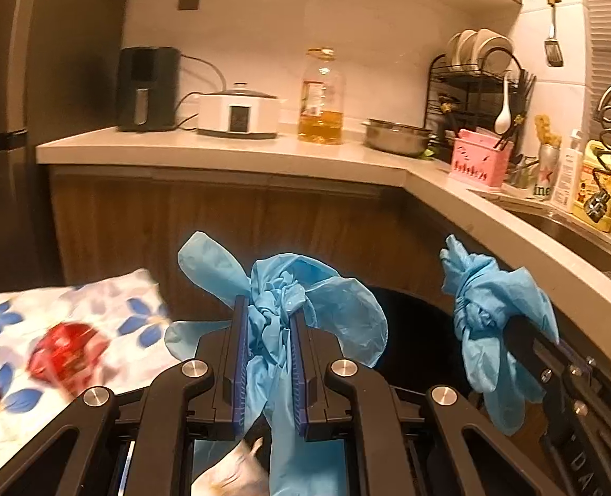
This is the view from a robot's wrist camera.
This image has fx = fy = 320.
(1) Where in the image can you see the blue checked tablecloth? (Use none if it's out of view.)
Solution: none
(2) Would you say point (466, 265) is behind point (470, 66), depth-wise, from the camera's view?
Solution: no
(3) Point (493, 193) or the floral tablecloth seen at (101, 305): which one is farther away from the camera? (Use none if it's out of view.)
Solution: Point (493, 193) is farther.
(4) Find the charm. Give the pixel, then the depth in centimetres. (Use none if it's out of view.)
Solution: none
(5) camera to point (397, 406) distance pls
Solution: Looks like 7.2 cm.
